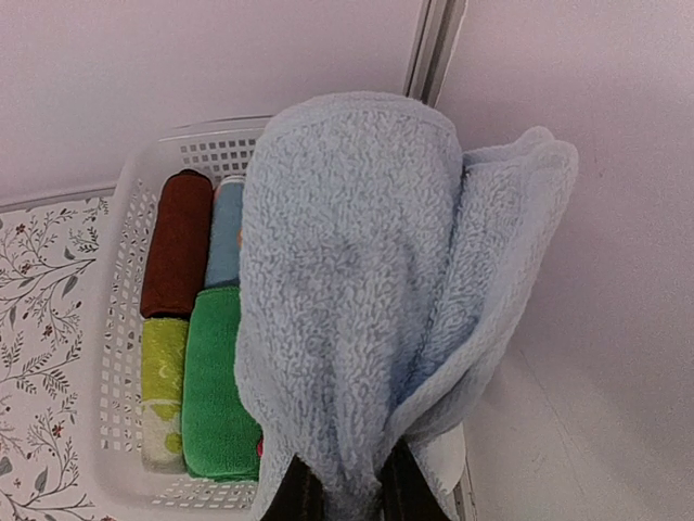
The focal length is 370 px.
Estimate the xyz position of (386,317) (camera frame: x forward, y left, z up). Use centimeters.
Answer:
(7.9, -0.8, -1.3)

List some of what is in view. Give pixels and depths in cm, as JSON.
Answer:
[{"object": "light blue towel", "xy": [347, 282], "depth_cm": 8.3}]

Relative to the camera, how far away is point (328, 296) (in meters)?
0.082

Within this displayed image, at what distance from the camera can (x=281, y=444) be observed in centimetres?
7.8

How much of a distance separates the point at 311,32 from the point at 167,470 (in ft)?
1.285

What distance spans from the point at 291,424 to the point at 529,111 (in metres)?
0.249

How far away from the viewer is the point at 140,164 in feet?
1.041

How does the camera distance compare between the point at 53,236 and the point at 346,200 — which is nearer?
the point at 346,200

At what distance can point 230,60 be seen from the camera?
0.316 m

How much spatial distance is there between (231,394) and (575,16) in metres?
0.343

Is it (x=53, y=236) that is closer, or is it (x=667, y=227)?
(x=667, y=227)

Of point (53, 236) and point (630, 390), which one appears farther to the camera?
point (53, 236)

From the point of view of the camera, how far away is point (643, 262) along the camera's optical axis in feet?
0.472

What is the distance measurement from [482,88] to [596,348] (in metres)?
0.227

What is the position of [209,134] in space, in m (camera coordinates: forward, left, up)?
(0.337, 0.138, 0.123)

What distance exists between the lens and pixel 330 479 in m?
0.067

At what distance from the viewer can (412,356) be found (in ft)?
0.278

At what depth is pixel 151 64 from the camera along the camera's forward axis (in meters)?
0.298
